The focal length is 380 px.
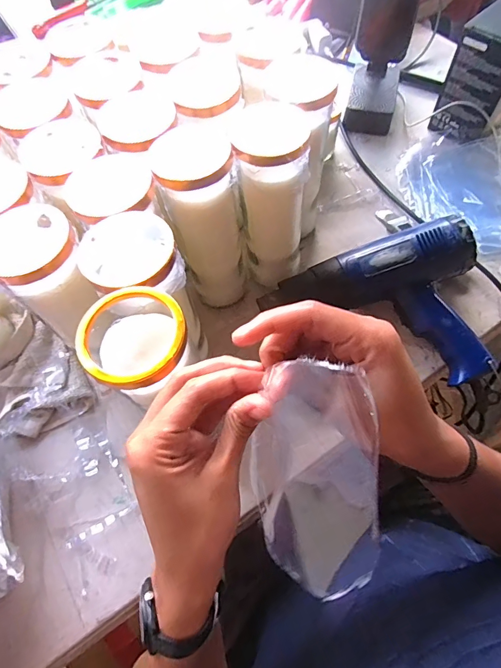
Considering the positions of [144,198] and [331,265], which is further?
[331,265]

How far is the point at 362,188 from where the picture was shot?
0.586 m

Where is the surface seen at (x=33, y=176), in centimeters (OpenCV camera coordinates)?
(-19.2, -13.9, 33.7)

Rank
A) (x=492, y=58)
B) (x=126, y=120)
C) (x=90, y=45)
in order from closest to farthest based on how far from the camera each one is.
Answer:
(x=126, y=120), (x=90, y=45), (x=492, y=58)

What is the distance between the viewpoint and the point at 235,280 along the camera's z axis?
1.577 ft

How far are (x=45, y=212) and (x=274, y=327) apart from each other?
0.749 feet

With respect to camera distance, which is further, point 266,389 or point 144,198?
point 144,198

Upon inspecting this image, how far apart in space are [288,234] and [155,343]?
0.223 metres

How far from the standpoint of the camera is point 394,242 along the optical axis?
43.5 cm

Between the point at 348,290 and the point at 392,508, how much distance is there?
262mm

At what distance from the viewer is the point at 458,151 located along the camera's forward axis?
0.595m

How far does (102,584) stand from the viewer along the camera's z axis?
1.217 feet

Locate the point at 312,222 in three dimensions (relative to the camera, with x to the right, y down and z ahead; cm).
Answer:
(8.8, -16.0, 54.8)

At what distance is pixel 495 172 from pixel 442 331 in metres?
0.313

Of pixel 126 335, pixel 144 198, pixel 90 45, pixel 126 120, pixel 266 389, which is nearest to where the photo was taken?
pixel 266 389

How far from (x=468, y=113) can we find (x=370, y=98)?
151 millimetres

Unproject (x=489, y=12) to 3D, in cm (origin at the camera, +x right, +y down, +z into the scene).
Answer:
(31.3, -42.2, 50.3)

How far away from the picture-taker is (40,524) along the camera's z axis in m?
0.389

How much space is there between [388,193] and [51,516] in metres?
0.601

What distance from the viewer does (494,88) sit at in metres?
0.521

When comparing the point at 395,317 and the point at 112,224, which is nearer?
the point at 112,224

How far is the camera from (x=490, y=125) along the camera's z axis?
55.7 cm

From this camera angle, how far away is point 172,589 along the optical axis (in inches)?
8.47
